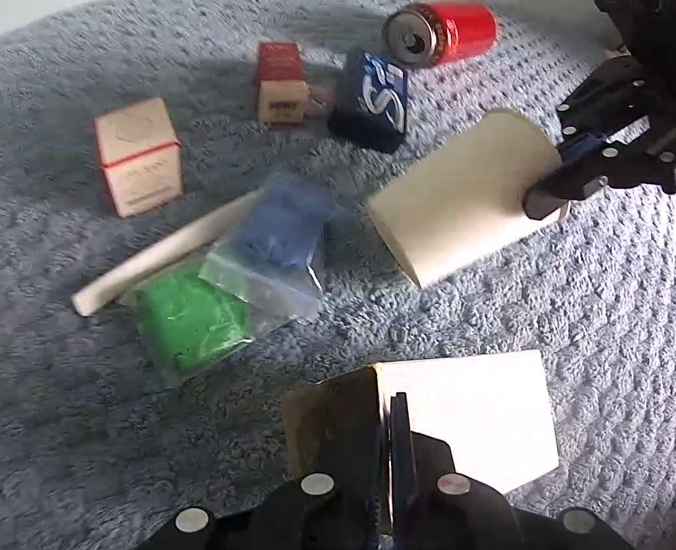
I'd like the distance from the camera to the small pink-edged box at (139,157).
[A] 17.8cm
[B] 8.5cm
A
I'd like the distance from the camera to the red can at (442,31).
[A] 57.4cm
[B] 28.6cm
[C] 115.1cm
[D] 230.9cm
B
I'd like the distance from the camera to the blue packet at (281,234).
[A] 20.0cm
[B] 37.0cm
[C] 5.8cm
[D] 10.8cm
A
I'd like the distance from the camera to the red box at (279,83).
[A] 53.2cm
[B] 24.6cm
B
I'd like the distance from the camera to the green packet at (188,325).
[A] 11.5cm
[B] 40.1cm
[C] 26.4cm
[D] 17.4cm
D
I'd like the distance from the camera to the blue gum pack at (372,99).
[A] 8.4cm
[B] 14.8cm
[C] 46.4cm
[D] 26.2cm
D
